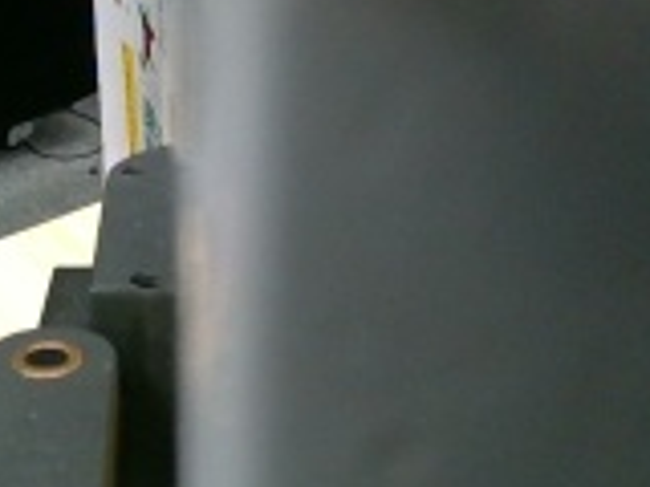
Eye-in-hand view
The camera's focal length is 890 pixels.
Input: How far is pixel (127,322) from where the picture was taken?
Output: 90 millimeters
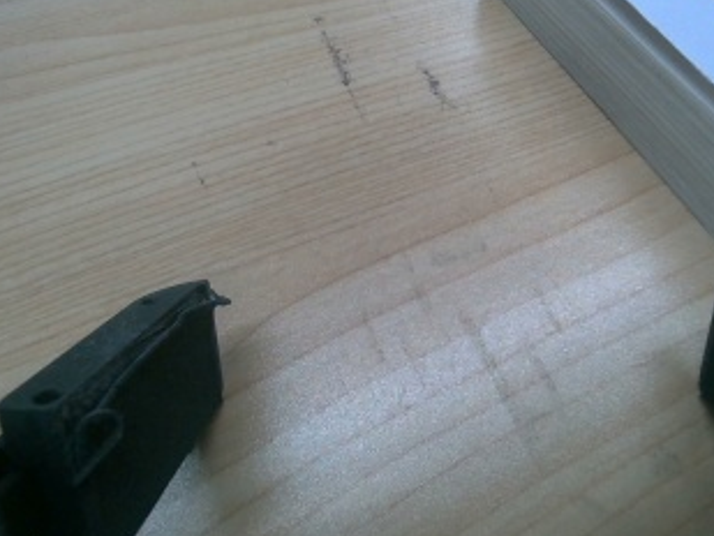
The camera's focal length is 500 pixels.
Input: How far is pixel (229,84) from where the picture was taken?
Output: 139 millimeters
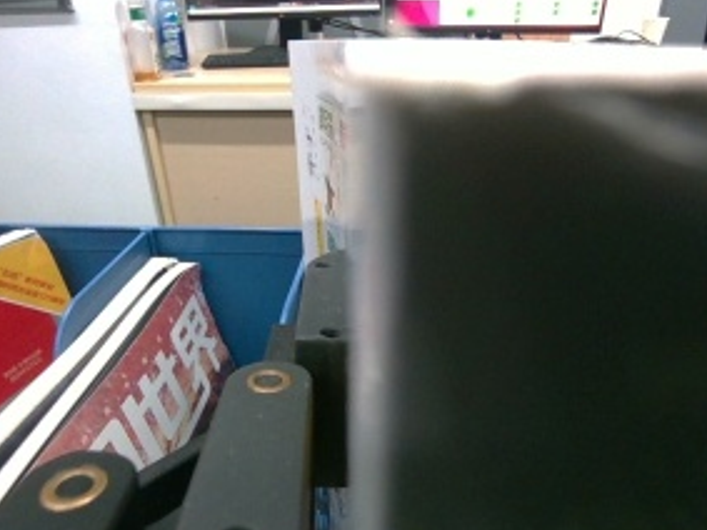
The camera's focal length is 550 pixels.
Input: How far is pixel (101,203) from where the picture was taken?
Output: 1508 millimeters
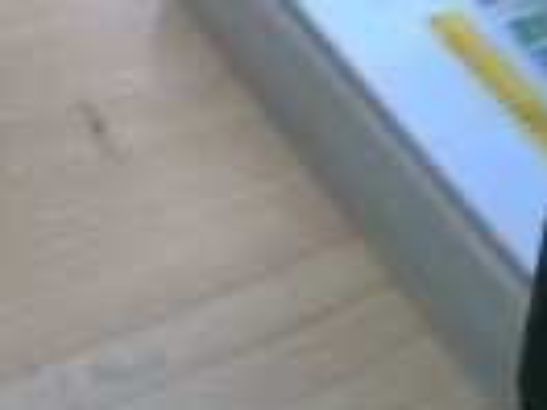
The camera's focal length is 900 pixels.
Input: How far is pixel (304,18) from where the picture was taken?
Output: 173 millimeters
